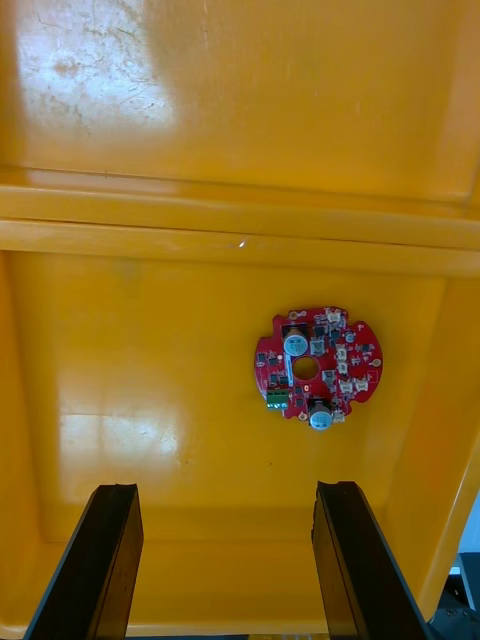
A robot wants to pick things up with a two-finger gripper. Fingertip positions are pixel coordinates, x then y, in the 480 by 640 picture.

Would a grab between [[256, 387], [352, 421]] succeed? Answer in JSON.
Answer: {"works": true}

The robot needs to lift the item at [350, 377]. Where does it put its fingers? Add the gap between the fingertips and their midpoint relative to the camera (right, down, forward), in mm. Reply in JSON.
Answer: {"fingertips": [[269, 329], [390, 339]], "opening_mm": 89, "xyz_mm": [71, 17, 278]}

